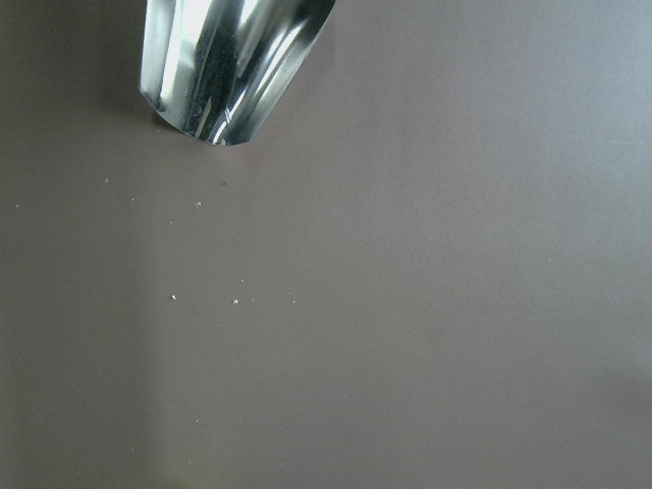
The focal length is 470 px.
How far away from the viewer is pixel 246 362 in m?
0.318

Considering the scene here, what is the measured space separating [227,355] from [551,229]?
0.242 meters

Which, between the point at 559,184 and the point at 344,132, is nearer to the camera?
the point at 344,132

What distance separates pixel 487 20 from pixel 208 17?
176mm

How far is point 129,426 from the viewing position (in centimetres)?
31.4

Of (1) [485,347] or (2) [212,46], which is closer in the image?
(2) [212,46]

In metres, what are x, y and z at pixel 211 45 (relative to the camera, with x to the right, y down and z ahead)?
(-0.065, -0.111, 0.263)

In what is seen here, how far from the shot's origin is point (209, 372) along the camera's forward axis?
31.6 cm

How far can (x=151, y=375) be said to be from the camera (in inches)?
12.24

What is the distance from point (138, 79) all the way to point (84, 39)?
37mm

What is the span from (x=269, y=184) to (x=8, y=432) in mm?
233

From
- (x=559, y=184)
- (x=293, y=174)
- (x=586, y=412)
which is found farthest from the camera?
(x=586, y=412)

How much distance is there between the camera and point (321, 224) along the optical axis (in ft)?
1.019

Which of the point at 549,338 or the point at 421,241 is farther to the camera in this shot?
the point at 549,338

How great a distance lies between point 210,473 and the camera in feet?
1.074

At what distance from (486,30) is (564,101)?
7.3 centimetres

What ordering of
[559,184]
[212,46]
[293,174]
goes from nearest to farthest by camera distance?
[212,46], [293,174], [559,184]

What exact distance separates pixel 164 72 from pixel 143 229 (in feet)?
0.315

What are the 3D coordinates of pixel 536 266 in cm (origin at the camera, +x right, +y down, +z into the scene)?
(14.9, 1.7, 33.6)

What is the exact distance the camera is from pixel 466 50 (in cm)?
30.5

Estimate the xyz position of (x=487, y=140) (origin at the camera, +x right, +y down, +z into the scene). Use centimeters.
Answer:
(10.8, -6.9, 31.7)

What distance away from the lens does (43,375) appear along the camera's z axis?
301mm

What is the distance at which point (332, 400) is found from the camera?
1.087ft
